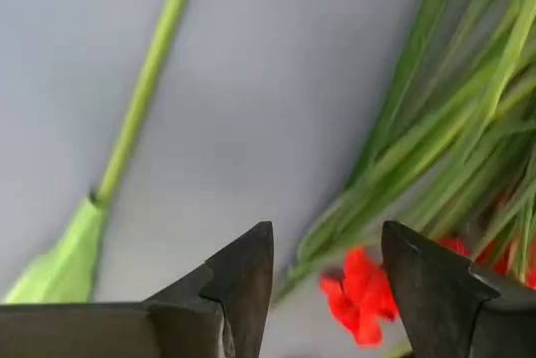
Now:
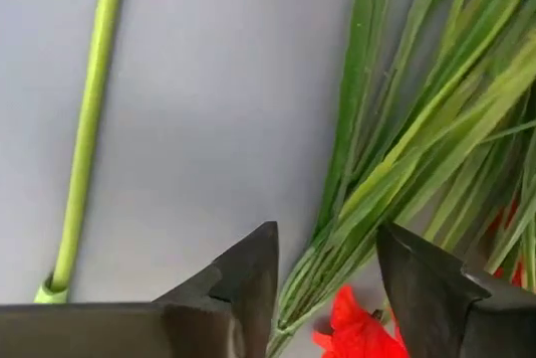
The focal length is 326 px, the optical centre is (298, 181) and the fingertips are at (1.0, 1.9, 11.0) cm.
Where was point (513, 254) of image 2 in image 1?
[508, 228]
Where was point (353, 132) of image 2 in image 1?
[397, 103]
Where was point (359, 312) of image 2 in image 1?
[368, 265]
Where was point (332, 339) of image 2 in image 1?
[341, 286]
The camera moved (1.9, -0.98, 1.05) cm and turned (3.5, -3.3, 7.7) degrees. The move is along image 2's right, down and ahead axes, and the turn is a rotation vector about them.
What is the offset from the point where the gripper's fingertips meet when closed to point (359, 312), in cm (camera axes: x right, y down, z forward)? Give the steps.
Match in image 1: (368, 265)
Lens distortion: small
With the camera's turn undone = (368, 265) rotated by (-3.5, 3.3, -7.7) degrees = (402, 276)
Shift in x = 402 - 359 = 43 px
Pixels from centre = 402 - 298 = 104 px
Depth = (focal length * move right - pixels from centre * move ahead) / shift = (326 * 1.9 - 104 * 1.05) / 43 = (619.4 - 109.2) / 43 = 510.2 / 43 = 11.9 cm
Right of the camera = (x - centre x) * depth / focal length = (359 - 298) * 11.9 / 326 = 2.2 cm
Down from the camera = (y - centre y) * depth / focal length = (312 - 181) * 11.9 / 326 = 4.8 cm
From the fingertips = (right, down, depth) - fingertips = (2.2, 4.8, 11.9) - (1.0, 1.9, 11.0) = (1.2, 2.9, 0.9) cm
Would closing now pinch that exact spot? no
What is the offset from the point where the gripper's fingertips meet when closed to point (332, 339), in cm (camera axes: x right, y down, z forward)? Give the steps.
Match in image 1: (341, 286)
Lens distortion: small
With the camera's turn undone = (341, 286) rotated by (-3.5, 3.3, -7.7) degrees = (377, 301)
Shift in x = 377 - 332 = 45 px
Pixels from centre = 377 - 298 = 79 px
Depth = (focal length * move right - pixels from centre * move ahead) / shift = (326 * 1.9 - 79 * 1.05) / 45 = (619.4 - 82.95) / 45 = 536.45 / 45 = 11.9 cm
Right of the camera = (x - centre x) * depth / focal length = (332 - 298) * 11.9 / 326 = 1.2 cm
Down from the camera = (y - centre y) * depth / focal length = (339 - 181) * 11.9 / 326 = 5.8 cm
From the fingertips = (right, down, depth) - fingertips = (1.2, 5.8, 11.9) - (1.0, 1.9, 11.0) = (0.2, 3.9, 0.9) cm
Would closing now pinch that exact spot? no
